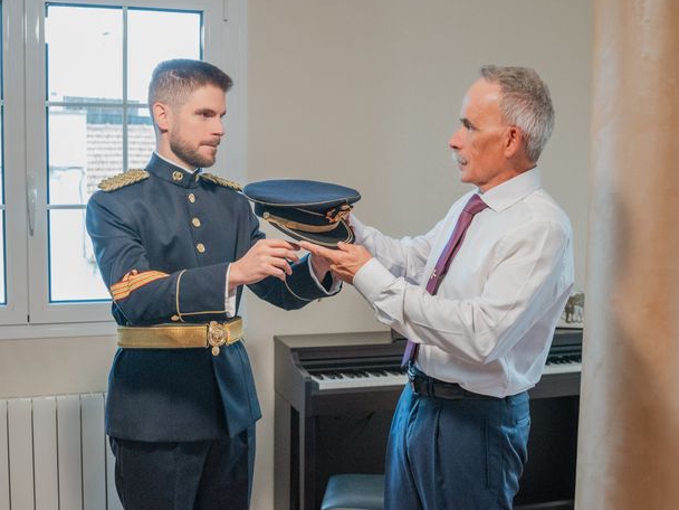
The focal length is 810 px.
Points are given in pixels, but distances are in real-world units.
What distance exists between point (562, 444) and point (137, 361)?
2.47 meters

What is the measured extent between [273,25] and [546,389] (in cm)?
191

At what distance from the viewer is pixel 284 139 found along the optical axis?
11.3 ft

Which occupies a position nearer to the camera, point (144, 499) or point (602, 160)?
point (602, 160)

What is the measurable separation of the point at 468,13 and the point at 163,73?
80.9 inches

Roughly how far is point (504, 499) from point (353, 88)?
6.86 ft

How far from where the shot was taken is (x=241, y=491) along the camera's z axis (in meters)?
2.11

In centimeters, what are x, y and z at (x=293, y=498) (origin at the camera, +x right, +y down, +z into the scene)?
(-19, 98, 325)

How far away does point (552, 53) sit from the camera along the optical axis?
3.87 metres

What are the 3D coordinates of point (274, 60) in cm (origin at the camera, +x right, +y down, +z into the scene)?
(-28, -82, 341)

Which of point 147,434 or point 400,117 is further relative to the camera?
point 400,117

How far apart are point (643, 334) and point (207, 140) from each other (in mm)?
1156

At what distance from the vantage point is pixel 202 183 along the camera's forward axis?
2162 millimetres

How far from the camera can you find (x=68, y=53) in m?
3.24

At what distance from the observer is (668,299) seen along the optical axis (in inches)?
55.4

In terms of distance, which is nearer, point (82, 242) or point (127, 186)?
point (127, 186)

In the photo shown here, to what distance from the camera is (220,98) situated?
6.78ft

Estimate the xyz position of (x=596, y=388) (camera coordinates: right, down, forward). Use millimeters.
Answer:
(478, 248, 1500)

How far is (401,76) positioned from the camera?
142 inches

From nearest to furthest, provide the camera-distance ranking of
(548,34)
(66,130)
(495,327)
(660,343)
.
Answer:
(660,343) → (495,327) → (66,130) → (548,34)

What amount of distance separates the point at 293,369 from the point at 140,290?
140cm

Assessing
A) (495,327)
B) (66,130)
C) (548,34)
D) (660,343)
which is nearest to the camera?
(660,343)

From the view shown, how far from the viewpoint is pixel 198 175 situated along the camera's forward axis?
7.03 ft
